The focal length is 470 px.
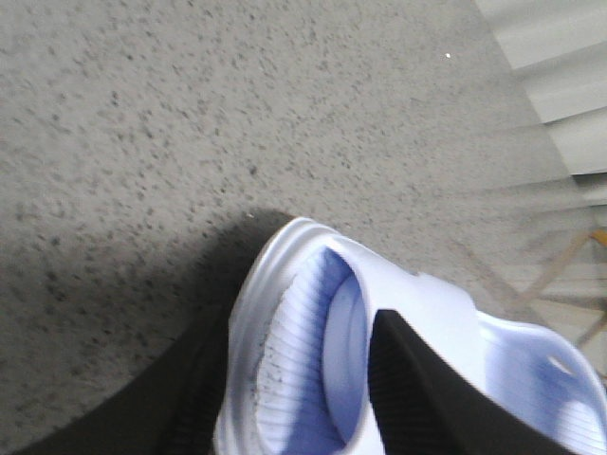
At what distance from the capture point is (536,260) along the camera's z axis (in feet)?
1.715

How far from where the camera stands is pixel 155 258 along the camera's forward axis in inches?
6.10

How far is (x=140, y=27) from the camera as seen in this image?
0.527ft

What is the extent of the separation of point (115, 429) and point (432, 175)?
29.9cm

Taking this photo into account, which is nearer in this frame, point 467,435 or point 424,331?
point 467,435

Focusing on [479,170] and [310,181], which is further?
[479,170]

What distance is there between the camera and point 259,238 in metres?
0.193

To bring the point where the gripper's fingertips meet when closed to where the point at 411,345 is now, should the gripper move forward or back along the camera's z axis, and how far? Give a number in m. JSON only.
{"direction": "back", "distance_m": 0.023}

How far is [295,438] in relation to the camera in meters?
0.149

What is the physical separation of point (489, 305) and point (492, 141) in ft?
0.520

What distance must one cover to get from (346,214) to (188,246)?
0.102 metres

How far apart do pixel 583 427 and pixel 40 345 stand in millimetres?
249

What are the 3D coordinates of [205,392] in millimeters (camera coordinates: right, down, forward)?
(-18, 34, 86)

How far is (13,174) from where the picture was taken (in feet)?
0.410

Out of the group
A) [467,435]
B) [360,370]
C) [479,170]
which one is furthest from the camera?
[479,170]

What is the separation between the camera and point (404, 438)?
0.287 feet

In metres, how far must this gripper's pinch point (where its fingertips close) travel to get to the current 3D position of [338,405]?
0.059

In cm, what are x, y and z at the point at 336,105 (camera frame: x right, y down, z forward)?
(1.7, -5.5, 24.8)

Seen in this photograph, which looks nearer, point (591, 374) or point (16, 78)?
point (16, 78)

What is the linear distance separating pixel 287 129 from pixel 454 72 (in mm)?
235

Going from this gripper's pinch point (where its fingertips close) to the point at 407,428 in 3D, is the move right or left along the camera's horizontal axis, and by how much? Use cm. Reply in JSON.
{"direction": "right", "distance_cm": 1.9}

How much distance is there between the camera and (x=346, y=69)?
0.260 meters

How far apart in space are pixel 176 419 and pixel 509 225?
1.484 ft

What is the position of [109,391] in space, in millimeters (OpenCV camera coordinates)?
(-57, 54, 139)

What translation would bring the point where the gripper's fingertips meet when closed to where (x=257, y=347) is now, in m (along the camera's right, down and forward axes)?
(-0.014, 0.009, 0.026)

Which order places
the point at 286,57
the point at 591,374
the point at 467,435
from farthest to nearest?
1. the point at 591,374
2. the point at 286,57
3. the point at 467,435

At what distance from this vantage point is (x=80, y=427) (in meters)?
0.066
